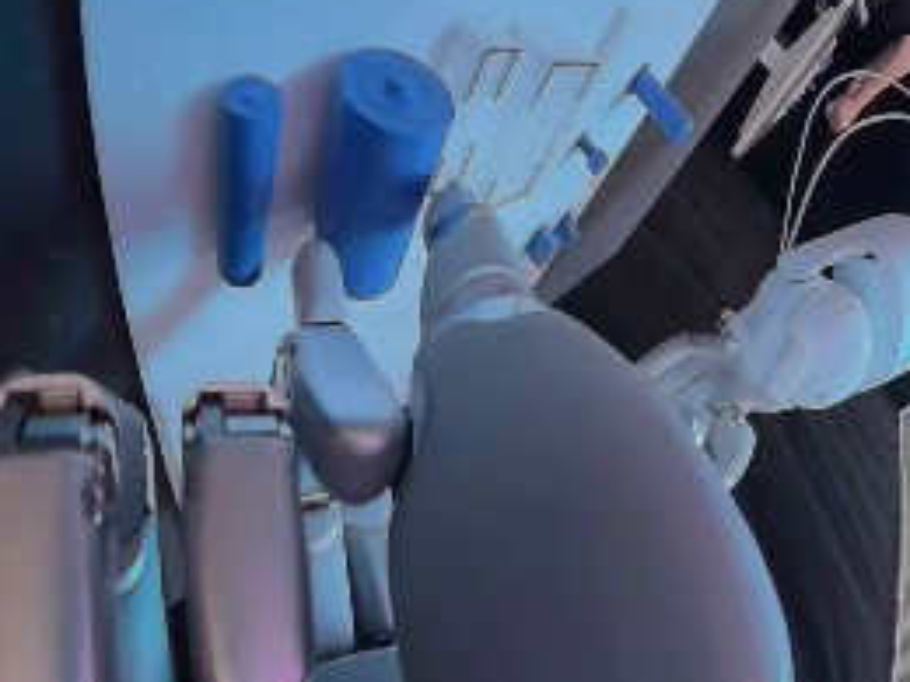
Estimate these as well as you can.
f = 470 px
Question: What's the blue cylinder located at x=390, y=117's width, in centimeters? Return JSON.
Answer: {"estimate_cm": 2.8}

Question: From this vantage point, how far off is the blue cylinder located at x=390, y=117, in centimeters? Return JSON.
Answer: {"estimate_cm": 11.1}

